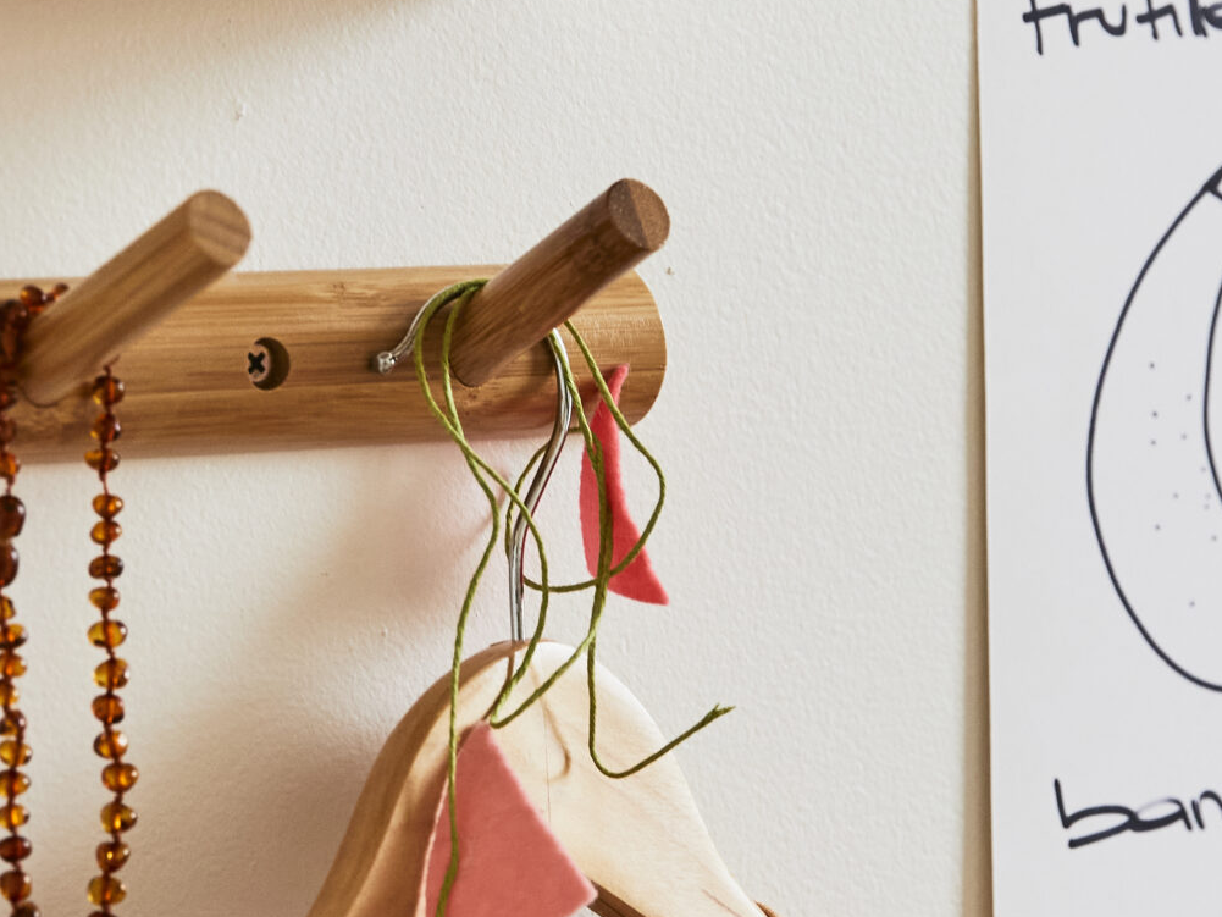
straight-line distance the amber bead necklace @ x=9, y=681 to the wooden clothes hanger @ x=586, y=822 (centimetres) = 14
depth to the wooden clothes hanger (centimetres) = 96
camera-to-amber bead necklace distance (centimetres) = 90
